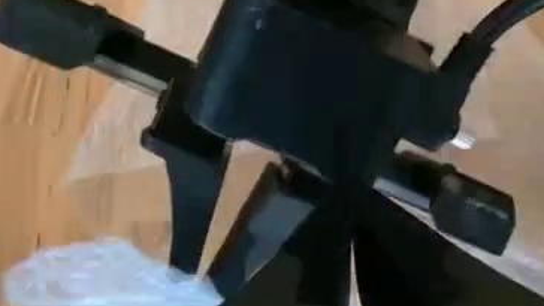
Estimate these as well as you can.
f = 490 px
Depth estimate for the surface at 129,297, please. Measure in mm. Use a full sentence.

The range from the camera to the surface at 129,297 is 292 mm.

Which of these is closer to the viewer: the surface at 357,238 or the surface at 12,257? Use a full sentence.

Of the surface at 357,238 and the surface at 12,257, the shallower in depth is the surface at 357,238.

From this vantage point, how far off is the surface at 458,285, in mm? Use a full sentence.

The distance from the camera to the surface at 458,285 is 63 mm.

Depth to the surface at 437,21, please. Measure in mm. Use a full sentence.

Seen from the camera, the surface at 437,21 lies at a depth of 345 mm.

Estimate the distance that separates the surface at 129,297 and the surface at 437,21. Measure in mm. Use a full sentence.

The 3D distance between the surface at 129,297 and the surface at 437,21 comes to 277 mm.

